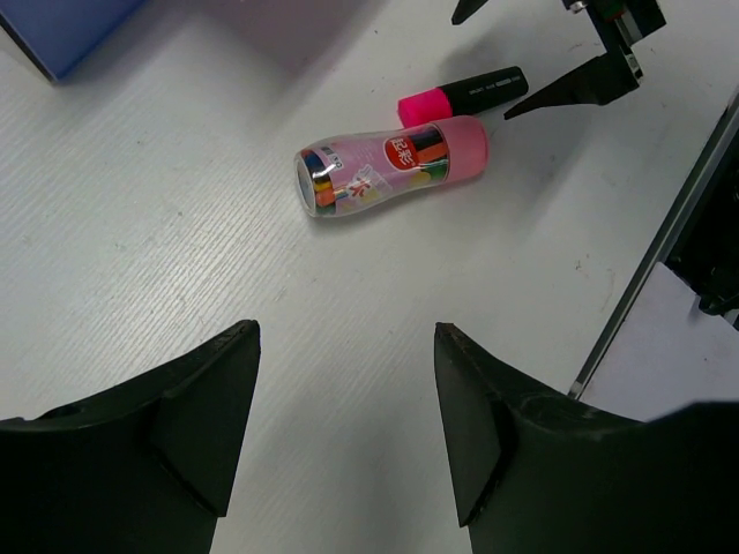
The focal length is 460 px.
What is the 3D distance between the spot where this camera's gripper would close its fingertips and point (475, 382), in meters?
0.062

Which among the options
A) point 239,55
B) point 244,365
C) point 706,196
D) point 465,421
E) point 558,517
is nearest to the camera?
point 558,517

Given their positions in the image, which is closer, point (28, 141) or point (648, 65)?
point (28, 141)

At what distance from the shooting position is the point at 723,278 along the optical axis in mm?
356

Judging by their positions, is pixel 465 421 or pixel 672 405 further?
pixel 672 405

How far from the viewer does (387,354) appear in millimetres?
306

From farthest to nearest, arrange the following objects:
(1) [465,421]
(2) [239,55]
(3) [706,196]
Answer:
(3) [706,196]
(2) [239,55]
(1) [465,421]

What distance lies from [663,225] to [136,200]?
398 mm

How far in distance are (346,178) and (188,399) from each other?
0.202 meters

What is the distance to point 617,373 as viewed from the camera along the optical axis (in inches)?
13.28

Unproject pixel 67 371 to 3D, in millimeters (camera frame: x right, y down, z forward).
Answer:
(-174, 53, 266)

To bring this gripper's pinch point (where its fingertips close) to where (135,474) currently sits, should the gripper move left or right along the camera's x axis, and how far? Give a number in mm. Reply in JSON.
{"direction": "left", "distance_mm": 30}

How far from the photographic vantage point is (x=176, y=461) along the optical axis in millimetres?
85

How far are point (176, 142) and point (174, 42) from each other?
0.072m

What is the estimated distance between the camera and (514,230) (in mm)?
338

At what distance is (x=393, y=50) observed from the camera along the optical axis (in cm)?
33.8

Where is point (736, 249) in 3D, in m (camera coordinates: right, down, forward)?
(0.305, -0.026, 0.364)

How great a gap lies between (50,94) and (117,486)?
1.020 feet

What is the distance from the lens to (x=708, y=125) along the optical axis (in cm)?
39.0

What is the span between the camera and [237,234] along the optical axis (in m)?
0.297

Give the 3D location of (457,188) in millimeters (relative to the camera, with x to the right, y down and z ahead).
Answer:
(71, -68, 333)

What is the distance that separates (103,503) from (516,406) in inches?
2.59

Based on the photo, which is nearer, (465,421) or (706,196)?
(465,421)

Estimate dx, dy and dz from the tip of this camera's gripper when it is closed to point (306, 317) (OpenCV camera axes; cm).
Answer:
(-3.0, 0.7, 14.9)

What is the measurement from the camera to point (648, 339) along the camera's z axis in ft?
1.136

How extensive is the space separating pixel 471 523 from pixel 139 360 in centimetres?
23.8

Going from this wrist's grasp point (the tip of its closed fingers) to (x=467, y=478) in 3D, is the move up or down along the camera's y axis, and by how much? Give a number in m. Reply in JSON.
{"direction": "down", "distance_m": 0.028}
